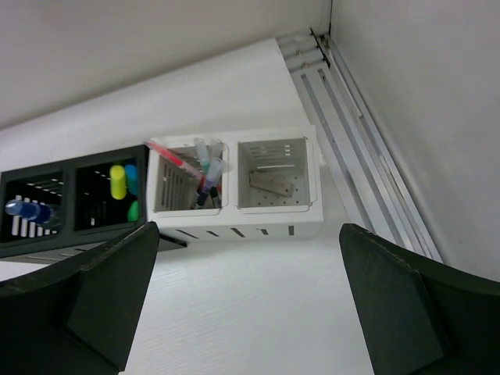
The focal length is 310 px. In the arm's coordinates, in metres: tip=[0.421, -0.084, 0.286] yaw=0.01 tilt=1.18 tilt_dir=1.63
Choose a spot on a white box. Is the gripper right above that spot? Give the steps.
White box: at (252, 214)
Spot straight below the gripper: (276, 268)
Offset right in the image: about -0.016 m
Offset up in the image: about 0.045 m
Image right, in the arm's axes = (cos(yaw), sin(yaw)) = (cos(0.01), sin(0.01)) = (1.000, 0.010)
Image up, in the arm's axes = (-sin(yaw), cos(yaw)) = (-0.010, 1.000)
Move = offset right * image right + offset up * image up = -0.016 * (1.000, 0.010) + 0.045 * (-0.010, 1.000) = (-0.016, 0.045) m
New position = tip + move = (0.421, -0.084) + (-0.016, 0.045) = (0.405, -0.039) m
Distance to move = sqrt((-0.016)^2 + 0.045^2) = 0.048 m
Lined up (within 0.02 m)? 0.048 >= 0.02, so no
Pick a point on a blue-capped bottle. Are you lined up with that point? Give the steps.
Blue-capped bottle: at (44, 215)
Spot straight below the gripper: (276, 268)
Offset right in the image: about -0.257 m
Offset up in the image: about 0.053 m
Image right, in the arm's axes = (cos(yaw), sin(yaw)) = (cos(0.01), sin(0.01)) = (1.000, 0.010)
Image up, in the arm's axes = (-sin(yaw), cos(yaw)) = (-0.010, 1.000)
Move = offset right * image right + offset up * image up = -0.257 * (1.000, 0.010) + 0.053 * (-0.010, 1.000) = (-0.258, 0.050) m
New position = tip + move = (0.421, -0.084) + (-0.258, 0.050) = (0.163, -0.034) m
Distance to move = sqrt((-0.258)^2 + 0.050^2) = 0.263 m
Lined up (within 0.02 m)? 0.263 >= 0.02, so no
